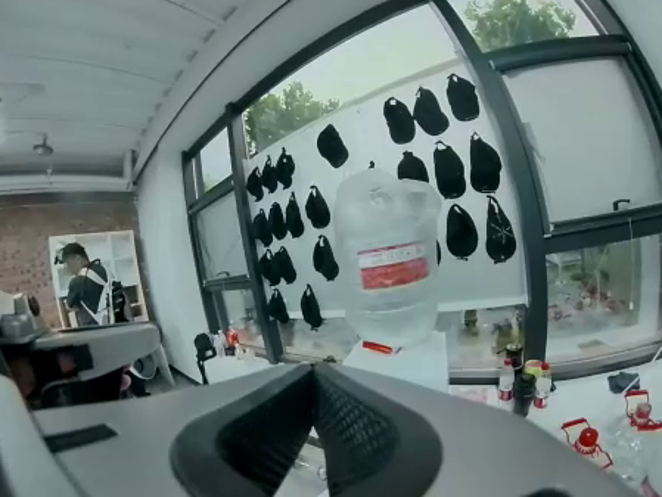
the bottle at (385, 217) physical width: 26.6 centimetres
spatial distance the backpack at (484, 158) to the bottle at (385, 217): 71.9 centimetres
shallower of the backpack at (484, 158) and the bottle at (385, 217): the bottle
